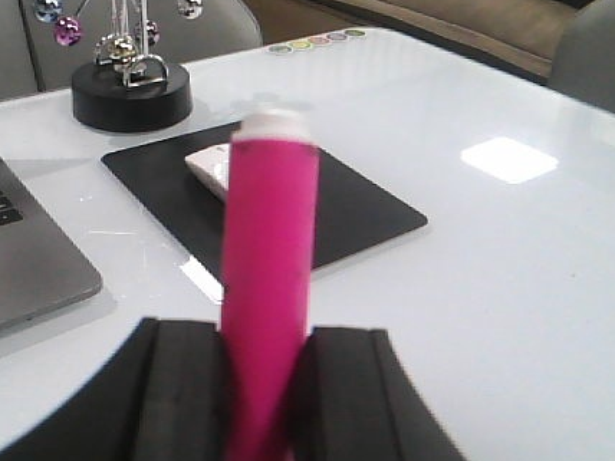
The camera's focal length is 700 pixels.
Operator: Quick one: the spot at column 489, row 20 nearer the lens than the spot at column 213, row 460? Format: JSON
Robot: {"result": false}
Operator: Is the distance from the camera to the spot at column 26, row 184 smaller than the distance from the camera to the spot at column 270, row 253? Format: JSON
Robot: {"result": false}
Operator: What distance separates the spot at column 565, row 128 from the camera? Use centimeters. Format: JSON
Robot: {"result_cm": 64.5}
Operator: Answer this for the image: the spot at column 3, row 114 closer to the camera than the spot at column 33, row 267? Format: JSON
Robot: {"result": false}
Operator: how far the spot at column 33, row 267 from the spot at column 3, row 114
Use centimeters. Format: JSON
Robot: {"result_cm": 24.9}
